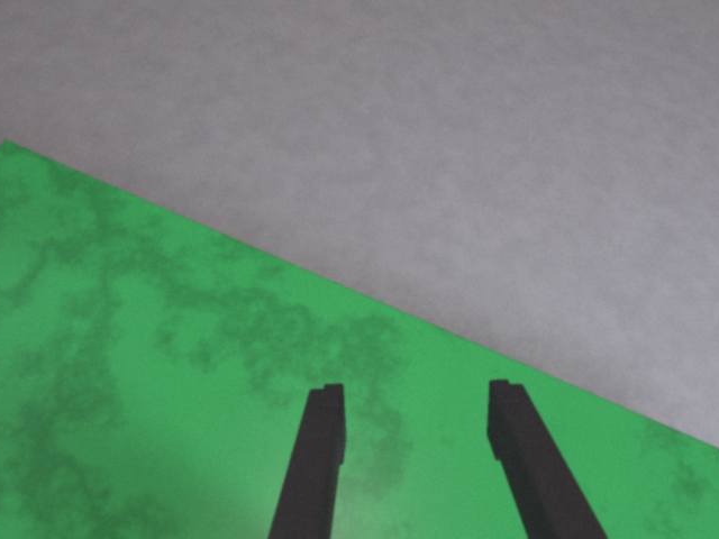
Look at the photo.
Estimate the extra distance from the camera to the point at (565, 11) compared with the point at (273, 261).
The gap is 130.8 cm.
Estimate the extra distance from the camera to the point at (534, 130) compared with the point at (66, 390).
The gap is 108.7 cm.
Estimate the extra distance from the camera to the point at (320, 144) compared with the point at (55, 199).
The gap is 93.9 cm.
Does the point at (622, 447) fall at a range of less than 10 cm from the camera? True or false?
False
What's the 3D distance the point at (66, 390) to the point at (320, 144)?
Around 107.7 cm, point to point.
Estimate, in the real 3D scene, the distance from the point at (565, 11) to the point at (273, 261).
That's roughly 180.1 cm.
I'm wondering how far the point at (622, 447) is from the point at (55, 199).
~41.8 cm
